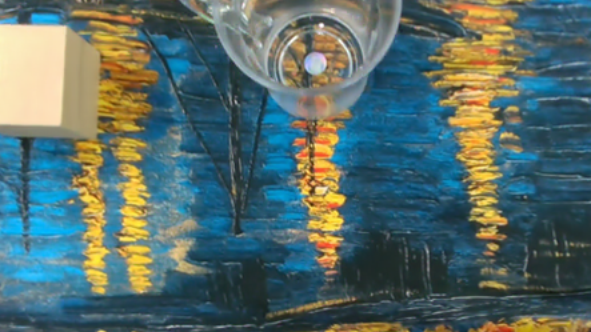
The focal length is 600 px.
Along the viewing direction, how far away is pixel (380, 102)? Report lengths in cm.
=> About 41.5 centimetres from the camera.
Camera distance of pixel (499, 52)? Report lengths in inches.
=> It's about 16.2 inches away.
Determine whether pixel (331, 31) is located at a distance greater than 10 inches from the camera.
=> Yes
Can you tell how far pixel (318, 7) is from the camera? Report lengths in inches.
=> That's 16.4 inches.
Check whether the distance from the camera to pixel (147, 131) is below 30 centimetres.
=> No
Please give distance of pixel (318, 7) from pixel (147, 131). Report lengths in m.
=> I'd say 0.144 metres.
